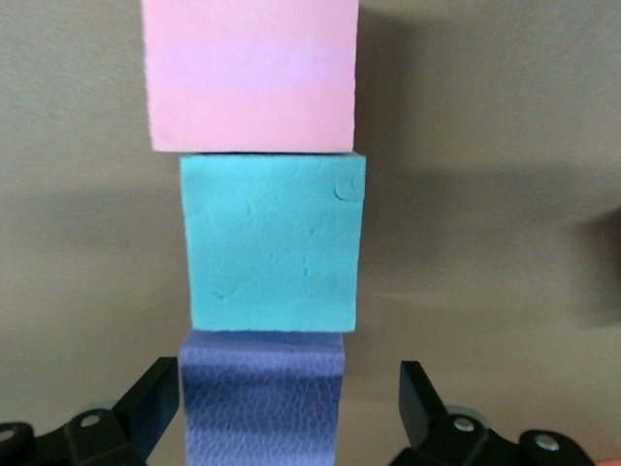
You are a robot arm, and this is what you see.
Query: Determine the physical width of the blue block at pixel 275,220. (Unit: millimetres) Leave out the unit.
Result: 57
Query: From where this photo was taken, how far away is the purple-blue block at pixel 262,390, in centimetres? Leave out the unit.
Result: 13.9
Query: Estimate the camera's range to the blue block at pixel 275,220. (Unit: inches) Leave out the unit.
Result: 4.8
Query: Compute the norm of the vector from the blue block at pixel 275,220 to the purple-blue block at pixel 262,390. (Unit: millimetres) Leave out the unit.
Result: 65
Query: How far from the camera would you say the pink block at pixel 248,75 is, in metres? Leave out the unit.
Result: 0.109
